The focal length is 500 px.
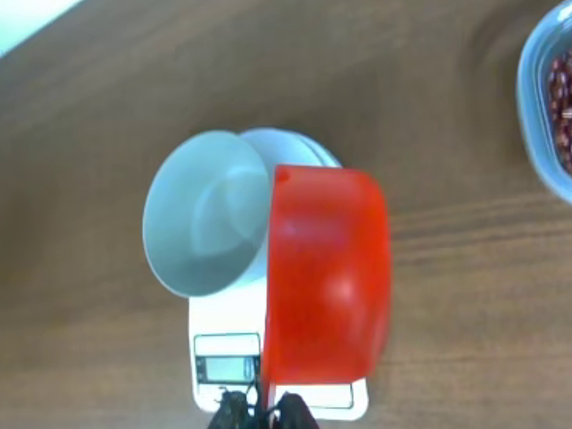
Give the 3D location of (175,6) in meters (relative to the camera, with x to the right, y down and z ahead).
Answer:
(-0.121, -0.227, 0.554)

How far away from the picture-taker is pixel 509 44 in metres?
0.351

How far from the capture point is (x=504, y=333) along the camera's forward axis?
0.315 m

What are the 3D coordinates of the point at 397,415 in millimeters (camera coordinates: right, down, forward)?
(76, 137, 339)

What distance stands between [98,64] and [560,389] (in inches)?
22.84

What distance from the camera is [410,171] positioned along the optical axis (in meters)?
0.371

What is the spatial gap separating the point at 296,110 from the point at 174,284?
0.182 m

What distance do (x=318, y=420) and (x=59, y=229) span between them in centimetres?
39.4

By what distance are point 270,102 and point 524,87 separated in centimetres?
23.6

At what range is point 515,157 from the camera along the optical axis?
334mm

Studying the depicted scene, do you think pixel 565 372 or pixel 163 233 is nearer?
pixel 565 372

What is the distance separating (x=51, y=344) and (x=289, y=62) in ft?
1.324

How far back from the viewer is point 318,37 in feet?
1.443

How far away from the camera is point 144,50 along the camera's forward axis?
56.8 centimetres

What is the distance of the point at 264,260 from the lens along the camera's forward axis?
1.082 ft

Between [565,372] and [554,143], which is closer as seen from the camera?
[554,143]

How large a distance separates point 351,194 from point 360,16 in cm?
36.0

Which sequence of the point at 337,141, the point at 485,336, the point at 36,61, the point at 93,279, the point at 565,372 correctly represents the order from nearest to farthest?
the point at 565,372 → the point at 485,336 → the point at 337,141 → the point at 93,279 → the point at 36,61

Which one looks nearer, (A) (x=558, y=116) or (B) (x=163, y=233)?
(A) (x=558, y=116)

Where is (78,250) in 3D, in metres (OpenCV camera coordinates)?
(-0.237, 0.041, 0.564)

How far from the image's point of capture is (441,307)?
13.31 inches

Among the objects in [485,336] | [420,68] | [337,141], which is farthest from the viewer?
[337,141]

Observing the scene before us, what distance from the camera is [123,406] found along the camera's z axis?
47.8 centimetres
